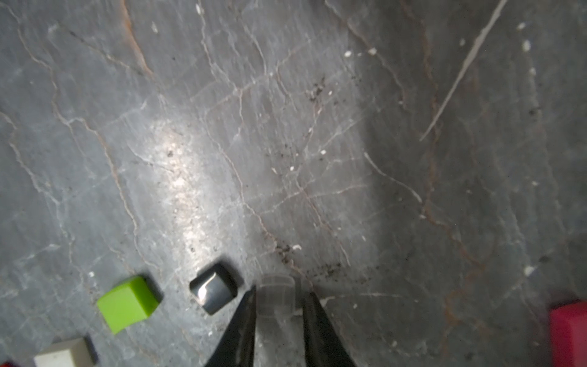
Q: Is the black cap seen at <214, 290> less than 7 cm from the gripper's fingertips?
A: Yes
